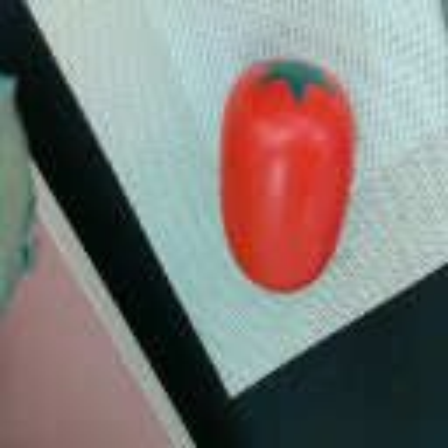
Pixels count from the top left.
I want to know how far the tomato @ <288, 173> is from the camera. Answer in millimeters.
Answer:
Estimated at 132mm.
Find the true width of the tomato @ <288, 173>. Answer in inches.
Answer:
It's about 1.7in across.
